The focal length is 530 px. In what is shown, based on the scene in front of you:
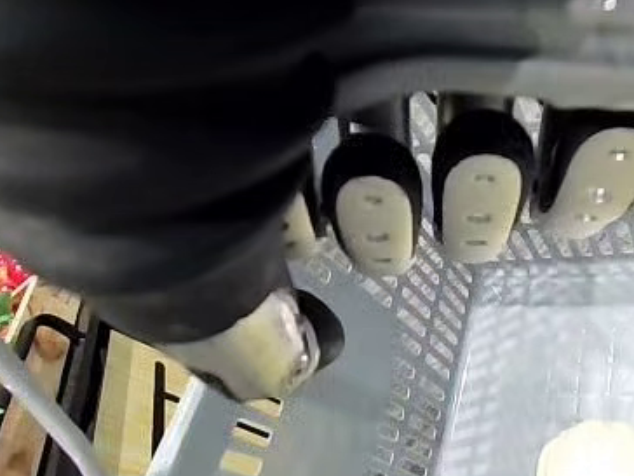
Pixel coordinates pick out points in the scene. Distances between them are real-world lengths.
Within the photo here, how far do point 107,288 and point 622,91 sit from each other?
6.7cm

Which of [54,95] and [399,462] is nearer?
[54,95]

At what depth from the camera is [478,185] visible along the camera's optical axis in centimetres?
8.9

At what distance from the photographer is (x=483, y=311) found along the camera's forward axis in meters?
0.35

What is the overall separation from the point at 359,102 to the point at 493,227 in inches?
1.75

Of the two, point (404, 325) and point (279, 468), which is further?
point (404, 325)

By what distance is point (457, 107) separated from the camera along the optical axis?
86 millimetres

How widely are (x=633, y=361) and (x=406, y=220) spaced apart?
0.855 ft

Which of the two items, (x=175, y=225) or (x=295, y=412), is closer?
(x=175, y=225)

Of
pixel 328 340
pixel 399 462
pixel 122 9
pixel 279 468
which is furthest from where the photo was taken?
pixel 399 462

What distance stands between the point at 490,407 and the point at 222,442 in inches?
7.63

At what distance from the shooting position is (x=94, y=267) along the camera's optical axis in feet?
0.22

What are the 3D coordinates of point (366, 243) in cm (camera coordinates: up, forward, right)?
(-0.1, 10.4, 1.0)

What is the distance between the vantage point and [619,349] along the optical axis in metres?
0.29

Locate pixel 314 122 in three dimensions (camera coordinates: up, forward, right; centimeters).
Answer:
(1.4, 6.5, 0.0)

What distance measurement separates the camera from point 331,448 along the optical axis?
0.24 meters

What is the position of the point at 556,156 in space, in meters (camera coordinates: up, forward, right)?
(0.013, 0.083, 0.039)

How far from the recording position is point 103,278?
0.07 meters

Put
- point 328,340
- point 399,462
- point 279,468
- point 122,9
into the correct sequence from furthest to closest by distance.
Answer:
point 399,462 → point 279,468 → point 328,340 → point 122,9

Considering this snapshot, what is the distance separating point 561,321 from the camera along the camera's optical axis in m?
0.32

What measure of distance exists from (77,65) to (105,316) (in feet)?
0.13

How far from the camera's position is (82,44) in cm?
5.0

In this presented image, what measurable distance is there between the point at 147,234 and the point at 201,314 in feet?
0.05
